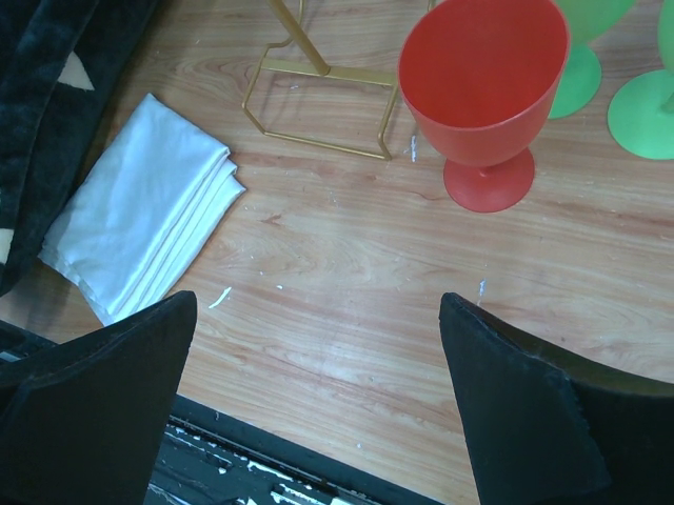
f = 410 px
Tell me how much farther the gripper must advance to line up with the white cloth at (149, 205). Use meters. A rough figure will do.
0.26 m

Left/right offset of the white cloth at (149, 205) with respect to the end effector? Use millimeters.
left: 208 mm

